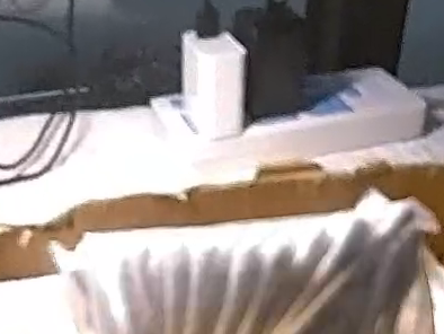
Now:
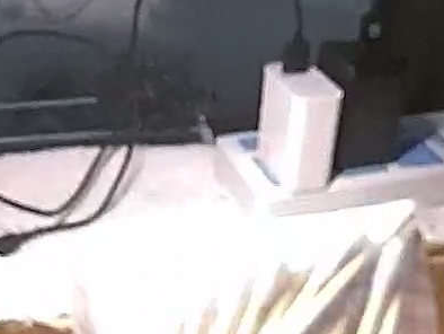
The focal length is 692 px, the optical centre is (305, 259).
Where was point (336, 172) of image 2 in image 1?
[249, 120]
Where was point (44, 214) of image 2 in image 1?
[3, 169]
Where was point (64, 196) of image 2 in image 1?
[20, 154]
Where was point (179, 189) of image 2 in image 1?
[118, 144]
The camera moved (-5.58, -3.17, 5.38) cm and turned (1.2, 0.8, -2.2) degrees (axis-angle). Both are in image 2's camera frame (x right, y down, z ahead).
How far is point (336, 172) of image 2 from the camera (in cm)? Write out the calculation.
Match in image 1: (249, 120)
Lens distortion: small
Corrected for the turn = (249, 120) rotated by (-1.2, -0.8, 2.2) degrees = (245, 133)
Disparity in x = 245 - 336 = -91 px
Pixels from centre = 245 - 305 = -60 px
Depth = (focal length * move right - pixels from centre * move ahead) / disparity = (692 * (-5.58) - (-60) * 5.38) / (-91) = (-3861.36 - (-322.8)) / (-91) = -3538.56 / (-91) = 38.9 cm
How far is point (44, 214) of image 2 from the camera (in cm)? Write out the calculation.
Match in image 1: (3, 169)
Lens distortion: too large to triangulate
Estimated depth ~ 34.5 cm
